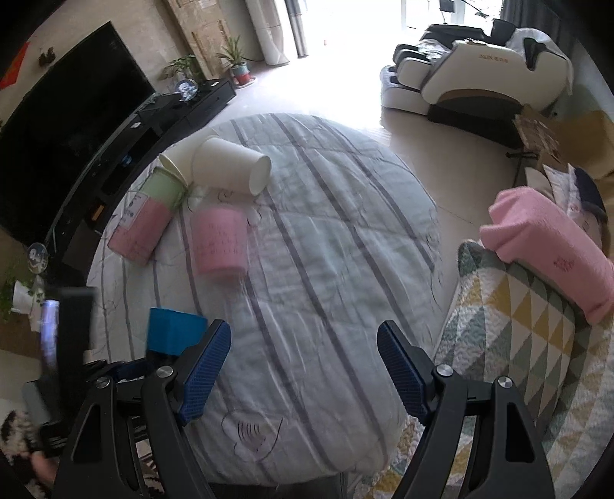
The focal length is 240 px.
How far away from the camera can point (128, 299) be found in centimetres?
27.7

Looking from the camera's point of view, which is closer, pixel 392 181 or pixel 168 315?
pixel 168 315

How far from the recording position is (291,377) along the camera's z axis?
0.212 metres

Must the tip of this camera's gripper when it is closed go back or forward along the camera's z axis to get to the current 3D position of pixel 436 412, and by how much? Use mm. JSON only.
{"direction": "back", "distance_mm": 75}

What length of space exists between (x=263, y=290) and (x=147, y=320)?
6.74 inches

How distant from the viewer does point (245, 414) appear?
203 millimetres

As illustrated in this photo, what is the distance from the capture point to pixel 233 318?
0.244m

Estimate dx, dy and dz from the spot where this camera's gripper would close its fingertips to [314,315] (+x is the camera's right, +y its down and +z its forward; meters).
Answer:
(0.010, 0.015, 0.102)

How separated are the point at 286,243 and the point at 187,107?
6.091ft

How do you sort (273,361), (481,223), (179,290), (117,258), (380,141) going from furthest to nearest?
(380,141) > (481,223) > (117,258) > (179,290) > (273,361)

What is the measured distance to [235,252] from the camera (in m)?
0.228

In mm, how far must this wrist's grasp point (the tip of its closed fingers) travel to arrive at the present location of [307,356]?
103

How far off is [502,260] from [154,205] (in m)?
0.793

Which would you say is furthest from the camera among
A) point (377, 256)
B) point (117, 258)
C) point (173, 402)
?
point (117, 258)

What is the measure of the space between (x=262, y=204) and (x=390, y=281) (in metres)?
0.179

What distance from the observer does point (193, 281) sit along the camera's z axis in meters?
0.269

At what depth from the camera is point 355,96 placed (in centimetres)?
145.0

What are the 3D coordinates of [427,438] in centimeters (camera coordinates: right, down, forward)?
(3.5, 4.9, 4.6)

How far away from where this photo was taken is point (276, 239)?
270 millimetres

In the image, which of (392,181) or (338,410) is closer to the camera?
(338,410)

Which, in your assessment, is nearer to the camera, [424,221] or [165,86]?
[424,221]

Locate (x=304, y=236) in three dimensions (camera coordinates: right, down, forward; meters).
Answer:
(0.002, -0.030, 0.264)

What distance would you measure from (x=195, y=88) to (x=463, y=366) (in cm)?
225.5

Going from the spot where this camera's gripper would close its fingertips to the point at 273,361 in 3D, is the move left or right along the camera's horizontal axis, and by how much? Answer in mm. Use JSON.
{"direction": "left", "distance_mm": 30}

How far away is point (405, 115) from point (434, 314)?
164.1 centimetres

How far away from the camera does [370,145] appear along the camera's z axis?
30.0 cm

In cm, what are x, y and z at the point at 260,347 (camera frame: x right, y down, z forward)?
(-4.3, 8.6, 22.8)
